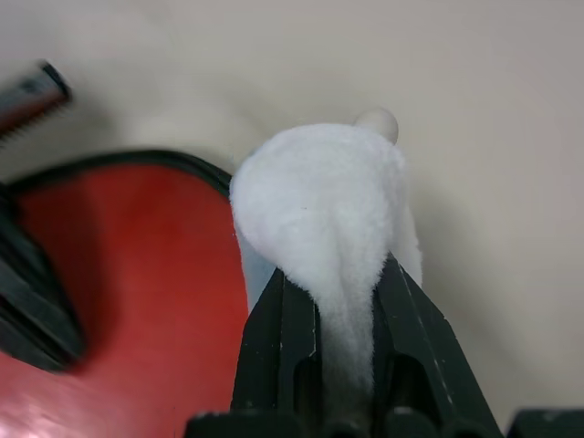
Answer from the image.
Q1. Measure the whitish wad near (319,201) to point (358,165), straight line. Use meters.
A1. 0.014 meters

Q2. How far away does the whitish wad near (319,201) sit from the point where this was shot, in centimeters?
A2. 7.4 centimeters

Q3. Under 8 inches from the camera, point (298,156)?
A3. Yes

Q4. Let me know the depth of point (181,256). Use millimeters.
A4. 146 millimeters

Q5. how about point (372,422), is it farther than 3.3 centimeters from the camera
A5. Yes

